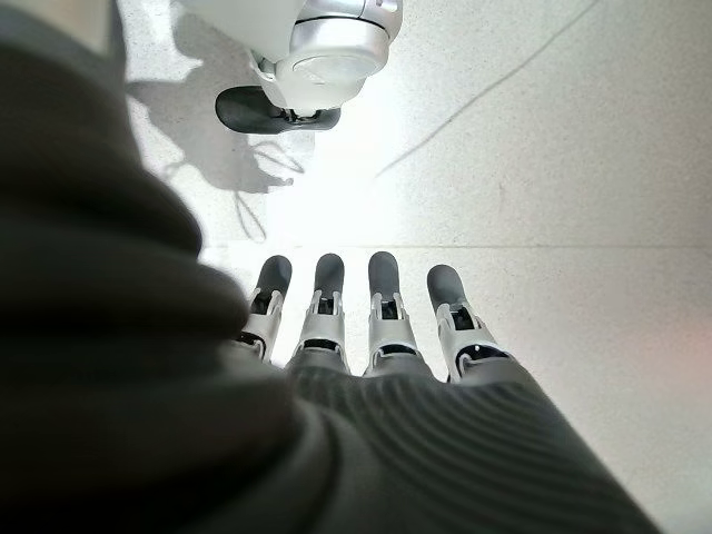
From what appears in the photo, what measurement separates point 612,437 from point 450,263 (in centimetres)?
54.2

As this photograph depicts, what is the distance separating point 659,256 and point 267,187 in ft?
2.471

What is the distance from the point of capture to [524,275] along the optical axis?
0.601 meters

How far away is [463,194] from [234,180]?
0.379m

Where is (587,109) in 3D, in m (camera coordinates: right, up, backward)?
(0.452, 0.278, -0.567)

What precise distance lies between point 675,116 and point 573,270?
0.347m

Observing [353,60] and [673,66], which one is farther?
[673,66]

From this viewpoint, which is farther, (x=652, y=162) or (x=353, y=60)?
(x=652, y=162)

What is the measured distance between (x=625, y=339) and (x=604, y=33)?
56.9 centimetres

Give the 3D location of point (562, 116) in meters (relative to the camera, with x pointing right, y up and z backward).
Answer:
(0.403, 0.263, -0.562)

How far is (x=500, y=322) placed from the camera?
0.613m

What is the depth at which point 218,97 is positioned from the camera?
1.536 ft

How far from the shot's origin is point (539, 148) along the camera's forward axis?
1.853 ft

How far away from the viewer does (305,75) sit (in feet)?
0.832

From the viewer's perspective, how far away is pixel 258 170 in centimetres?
51.8

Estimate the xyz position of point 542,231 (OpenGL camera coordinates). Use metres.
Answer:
(0.385, 0.068, -0.591)

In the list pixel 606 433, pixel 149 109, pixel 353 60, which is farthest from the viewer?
pixel 606 433

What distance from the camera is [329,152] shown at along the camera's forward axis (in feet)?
1.722

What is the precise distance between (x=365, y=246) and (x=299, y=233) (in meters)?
0.114

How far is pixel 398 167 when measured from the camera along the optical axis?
0.540m

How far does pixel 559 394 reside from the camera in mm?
656

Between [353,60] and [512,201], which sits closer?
[353,60]

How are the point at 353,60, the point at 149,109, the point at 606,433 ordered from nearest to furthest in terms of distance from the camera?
the point at 353,60 < the point at 149,109 < the point at 606,433
